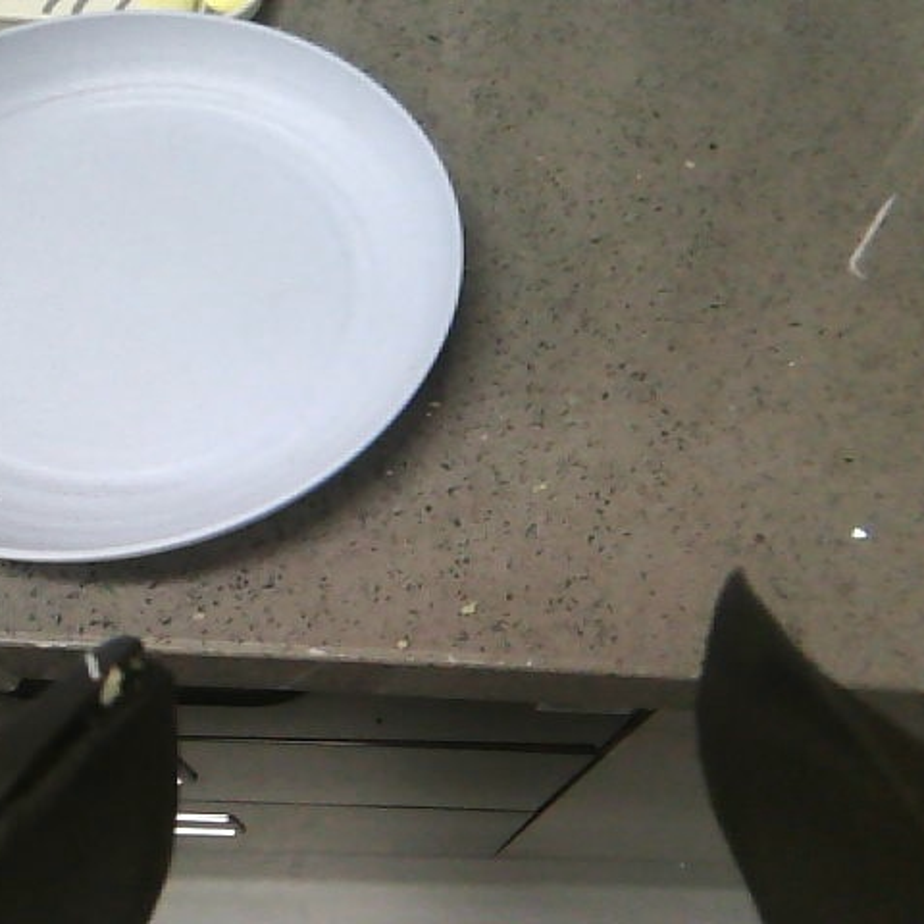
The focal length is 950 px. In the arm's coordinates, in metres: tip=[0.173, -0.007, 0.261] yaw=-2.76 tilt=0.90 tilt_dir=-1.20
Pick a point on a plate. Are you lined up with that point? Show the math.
Plate: at (133, 258)
Going straight down, the gripper lands at: (425, 869)
Gap right in the image ~ -0.101 m
Gap up in the image ~ 0.198 m
Image right, in the arm's axes = (cos(yaw), sin(yaw)) = (cos(-2.76), sin(-2.76)) = (-0.928, -0.372)
Image up, in the arm's axes = (-sin(yaw), cos(yaw)) = (0.372, -0.928)
Move = gap right * image right + gap up * image up = -0.101 * (-0.928, -0.372) + 0.198 * (0.372, -0.928) = (0.167, -0.146) m
Target = tip + move = (0.173, -0.007) + (0.167, -0.146) = (0.340, -0.153) m
Length of the move = sqrt(0.167**2 + (-0.146)**2) = 0.222 m
Lined up (within 0.02 m)? 0.222 >= 0.02, so no
